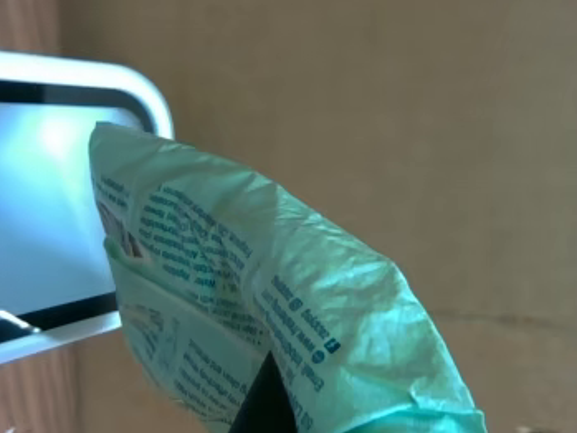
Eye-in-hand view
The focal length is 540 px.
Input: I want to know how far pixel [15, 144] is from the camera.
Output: Roughly 155 millimetres.
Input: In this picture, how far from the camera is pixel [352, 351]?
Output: Roughly 74 millimetres.
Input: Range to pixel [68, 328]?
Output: Roughly 172 millimetres.
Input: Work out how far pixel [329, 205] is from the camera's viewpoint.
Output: Roughly 222 millimetres.
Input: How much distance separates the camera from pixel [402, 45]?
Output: Roughly 201 millimetres.
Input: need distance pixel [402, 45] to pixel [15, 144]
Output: Roughly 135 millimetres.
